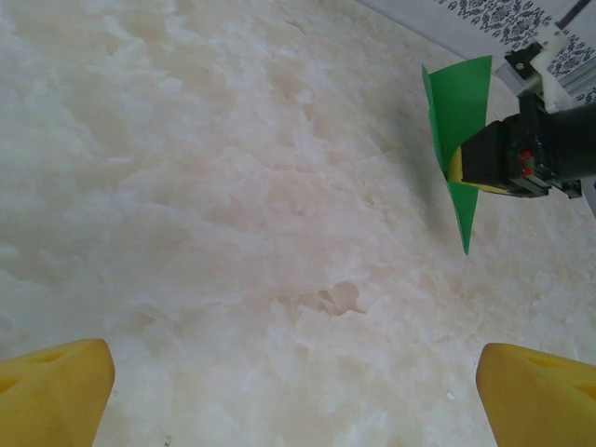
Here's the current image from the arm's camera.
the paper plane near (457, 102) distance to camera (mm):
366
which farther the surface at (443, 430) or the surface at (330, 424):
surface at (443, 430)
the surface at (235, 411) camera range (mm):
218
